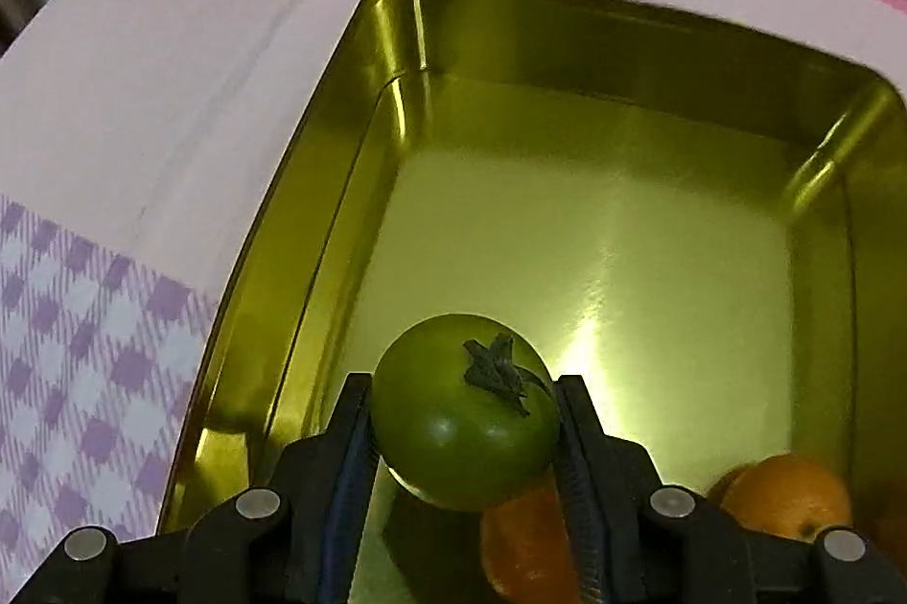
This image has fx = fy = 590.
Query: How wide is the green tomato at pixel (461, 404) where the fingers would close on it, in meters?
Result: approx. 0.033 meters
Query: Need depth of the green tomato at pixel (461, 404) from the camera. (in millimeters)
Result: approx. 98 millimeters
